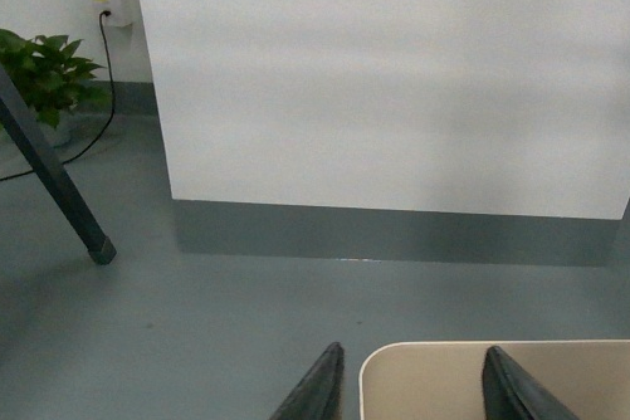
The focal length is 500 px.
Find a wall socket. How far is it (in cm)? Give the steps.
Pixel: (106, 1)
Edges: (94, 8), (128, 8)
Apparent size = 128 − 94 = 34 px
True size ≈ 9.6 cm
Distance = focal length × true size / apparent size = 500 × 9.6 / 34 = 141.2 cm
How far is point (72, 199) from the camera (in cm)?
85.3
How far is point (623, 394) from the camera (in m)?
0.577
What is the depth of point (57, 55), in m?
1.326
